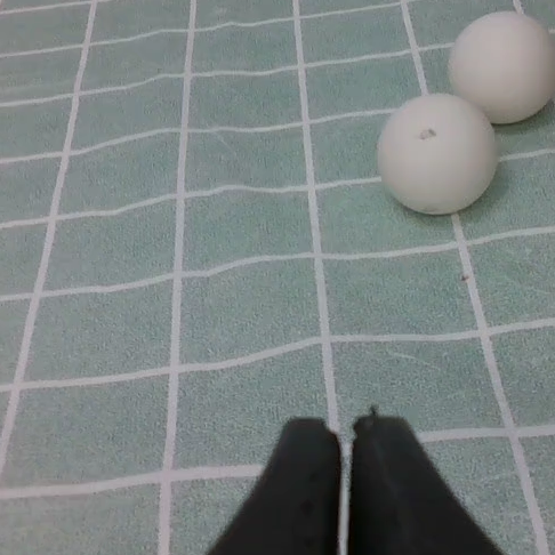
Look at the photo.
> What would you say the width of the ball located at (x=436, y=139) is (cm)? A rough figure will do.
4 cm
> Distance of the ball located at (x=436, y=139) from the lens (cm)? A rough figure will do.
32 cm
